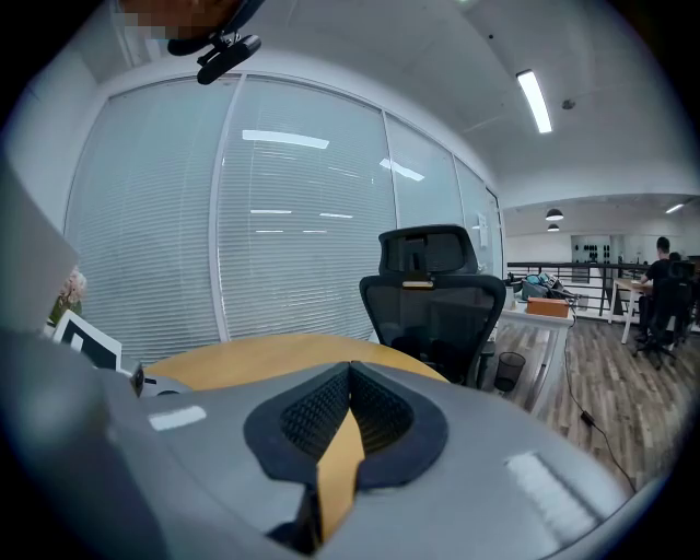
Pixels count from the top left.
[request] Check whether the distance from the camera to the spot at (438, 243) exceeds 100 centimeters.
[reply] No.
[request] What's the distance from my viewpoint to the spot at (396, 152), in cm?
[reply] 113.0 centimeters.
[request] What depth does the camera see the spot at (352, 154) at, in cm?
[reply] 94.5 centimeters.
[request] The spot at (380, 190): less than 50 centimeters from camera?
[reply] No.
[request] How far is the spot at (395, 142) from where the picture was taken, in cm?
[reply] 112.6 centimeters.
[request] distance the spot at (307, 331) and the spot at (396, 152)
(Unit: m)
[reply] 1.481 meters.
